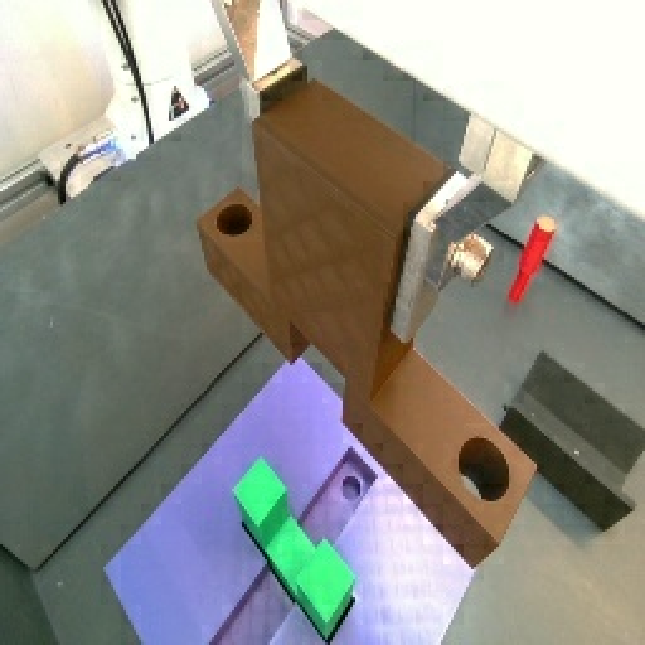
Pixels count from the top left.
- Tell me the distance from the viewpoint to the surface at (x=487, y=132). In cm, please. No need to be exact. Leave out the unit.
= 9
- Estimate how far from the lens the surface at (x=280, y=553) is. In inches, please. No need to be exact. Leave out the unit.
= 13
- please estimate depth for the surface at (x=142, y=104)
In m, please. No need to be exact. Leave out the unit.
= 0.53
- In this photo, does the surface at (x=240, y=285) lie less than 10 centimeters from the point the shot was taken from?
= nope
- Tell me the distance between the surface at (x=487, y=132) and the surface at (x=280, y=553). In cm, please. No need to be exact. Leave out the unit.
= 30
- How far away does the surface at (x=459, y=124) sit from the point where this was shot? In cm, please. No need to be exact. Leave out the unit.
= 62
